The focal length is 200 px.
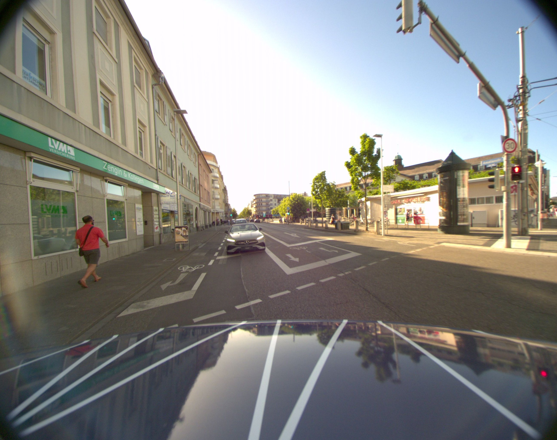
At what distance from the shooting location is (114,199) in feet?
26.6

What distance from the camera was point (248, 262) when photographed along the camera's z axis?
783 cm

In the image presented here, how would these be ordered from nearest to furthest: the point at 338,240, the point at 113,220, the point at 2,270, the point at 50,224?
the point at 2,270 < the point at 50,224 < the point at 113,220 < the point at 338,240

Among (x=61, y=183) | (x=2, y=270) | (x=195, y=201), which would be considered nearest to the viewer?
(x=2, y=270)

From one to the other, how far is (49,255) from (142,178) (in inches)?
248

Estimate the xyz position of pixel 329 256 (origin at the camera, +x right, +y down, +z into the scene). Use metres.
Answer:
(2.01, 1.35, 7.81)

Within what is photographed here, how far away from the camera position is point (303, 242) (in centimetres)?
1194

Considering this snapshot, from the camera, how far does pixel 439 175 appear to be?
12.9 meters

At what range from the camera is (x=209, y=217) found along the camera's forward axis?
1441 inches

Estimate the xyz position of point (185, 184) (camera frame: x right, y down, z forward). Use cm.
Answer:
(-963, -386, 2000)

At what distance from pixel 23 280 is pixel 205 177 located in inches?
1231

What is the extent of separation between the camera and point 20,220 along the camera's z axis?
14.9 ft

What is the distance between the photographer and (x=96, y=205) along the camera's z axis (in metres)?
7.04

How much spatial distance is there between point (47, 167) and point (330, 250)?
9.73 meters

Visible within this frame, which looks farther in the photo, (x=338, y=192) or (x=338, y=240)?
(x=338, y=192)

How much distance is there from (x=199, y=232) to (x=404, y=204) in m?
25.7

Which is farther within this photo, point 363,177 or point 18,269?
point 363,177

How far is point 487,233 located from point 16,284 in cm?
1981

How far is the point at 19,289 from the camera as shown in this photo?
4.46 metres

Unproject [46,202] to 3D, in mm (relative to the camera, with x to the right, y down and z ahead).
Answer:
(-7045, -612, 5925)

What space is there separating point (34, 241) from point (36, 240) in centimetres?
7

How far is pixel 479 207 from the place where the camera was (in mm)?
16209

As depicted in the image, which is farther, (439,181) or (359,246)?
(439,181)
